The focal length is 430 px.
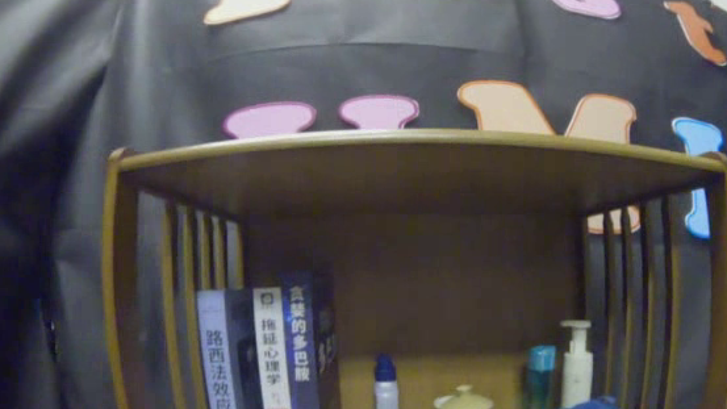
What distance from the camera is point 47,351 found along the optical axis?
509 mm

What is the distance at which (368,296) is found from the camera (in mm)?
626

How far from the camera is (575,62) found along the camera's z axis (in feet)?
2.43

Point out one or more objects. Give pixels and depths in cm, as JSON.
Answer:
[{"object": "bay stand books", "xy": [272, 375], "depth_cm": 44.7}, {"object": "white pump bottle", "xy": [576, 362], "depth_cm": 51.3}, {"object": "wooden cabinet", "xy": [417, 158], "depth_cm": 35.5}, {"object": "small blue-capped bottle", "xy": [385, 399], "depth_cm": 48.4}]

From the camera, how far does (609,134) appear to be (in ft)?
2.35

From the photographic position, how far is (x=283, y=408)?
0.44 m

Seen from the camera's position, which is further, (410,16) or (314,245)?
(410,16)

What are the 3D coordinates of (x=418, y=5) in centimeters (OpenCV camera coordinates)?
(8.8, -44.9, 74.0)

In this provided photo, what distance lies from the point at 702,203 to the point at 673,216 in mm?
436

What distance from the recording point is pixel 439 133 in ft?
1.01

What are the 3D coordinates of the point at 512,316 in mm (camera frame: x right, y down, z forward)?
(230, 190, 614)

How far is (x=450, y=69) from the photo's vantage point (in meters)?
0.72

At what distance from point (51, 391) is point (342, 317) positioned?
0.50 m

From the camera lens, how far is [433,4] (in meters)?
0.74

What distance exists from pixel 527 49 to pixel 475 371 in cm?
68.1

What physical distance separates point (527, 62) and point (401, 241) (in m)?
0.46

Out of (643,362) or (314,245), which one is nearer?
(643,362)
